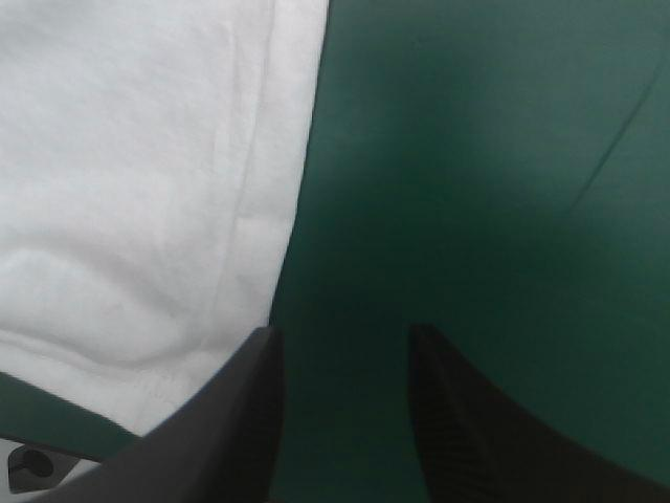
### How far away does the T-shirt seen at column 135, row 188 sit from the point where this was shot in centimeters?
around 14.2 cm

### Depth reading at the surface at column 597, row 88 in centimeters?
around 11.9 cm

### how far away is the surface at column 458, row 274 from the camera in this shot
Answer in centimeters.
around 13.6 cm

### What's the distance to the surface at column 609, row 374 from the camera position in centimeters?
around 13.9 cm

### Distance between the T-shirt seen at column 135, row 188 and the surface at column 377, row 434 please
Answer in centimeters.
around 10.0 cm

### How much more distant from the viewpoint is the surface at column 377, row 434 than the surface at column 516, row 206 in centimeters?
around 2.6 cm

